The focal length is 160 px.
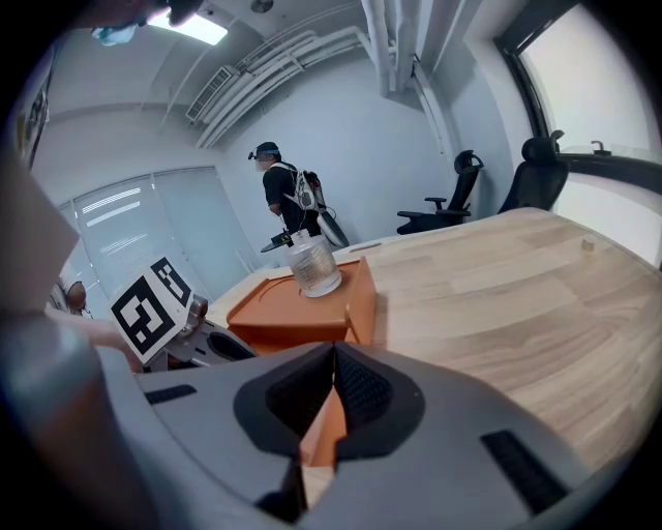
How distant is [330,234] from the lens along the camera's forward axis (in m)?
1.340

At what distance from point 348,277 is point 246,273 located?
2584mm

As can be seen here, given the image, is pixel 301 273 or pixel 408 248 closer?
pixel 301 273

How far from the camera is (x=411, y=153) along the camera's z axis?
145.9 cm

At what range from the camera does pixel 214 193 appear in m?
1.997

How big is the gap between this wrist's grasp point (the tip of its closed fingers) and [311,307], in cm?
10.1

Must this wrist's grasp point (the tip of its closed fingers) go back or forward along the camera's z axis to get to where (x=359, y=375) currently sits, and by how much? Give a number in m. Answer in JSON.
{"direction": "back", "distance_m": 0.029}

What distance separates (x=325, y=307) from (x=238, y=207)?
2858 millimetres

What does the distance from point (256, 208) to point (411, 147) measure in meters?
2.327

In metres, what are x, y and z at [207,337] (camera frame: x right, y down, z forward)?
(-0.145, 0.085, 0.141)

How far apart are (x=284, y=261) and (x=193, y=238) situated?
142.0 centimetres

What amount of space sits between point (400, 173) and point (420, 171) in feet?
0.758

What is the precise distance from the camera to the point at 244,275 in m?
2.333

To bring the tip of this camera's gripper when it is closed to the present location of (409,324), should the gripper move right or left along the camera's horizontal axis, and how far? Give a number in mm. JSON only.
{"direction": "right", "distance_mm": 113}

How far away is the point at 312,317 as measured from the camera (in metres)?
0.186

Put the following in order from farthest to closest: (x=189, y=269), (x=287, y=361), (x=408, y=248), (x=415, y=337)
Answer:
(x=189, y=269) → (x=408, y=248) → (x=415, y=337) → (x=287, y=361)

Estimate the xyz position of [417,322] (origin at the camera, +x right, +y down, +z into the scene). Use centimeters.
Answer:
(11.7, 8.1, 19.6)

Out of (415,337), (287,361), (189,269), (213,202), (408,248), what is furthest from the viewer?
(213,202)

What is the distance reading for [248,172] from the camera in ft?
6.789

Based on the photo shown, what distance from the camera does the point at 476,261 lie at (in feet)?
0.814

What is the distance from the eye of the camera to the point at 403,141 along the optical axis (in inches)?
55.99

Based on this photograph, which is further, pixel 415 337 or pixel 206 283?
pixel 206 283

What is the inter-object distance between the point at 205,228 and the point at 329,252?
2501mm

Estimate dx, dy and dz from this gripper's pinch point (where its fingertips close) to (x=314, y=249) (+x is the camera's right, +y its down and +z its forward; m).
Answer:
(-0.018, -0.072, 0.099)

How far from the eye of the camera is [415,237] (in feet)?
1.529

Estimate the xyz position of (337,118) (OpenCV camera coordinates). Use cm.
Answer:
(4.9, -176.6, 149.2)
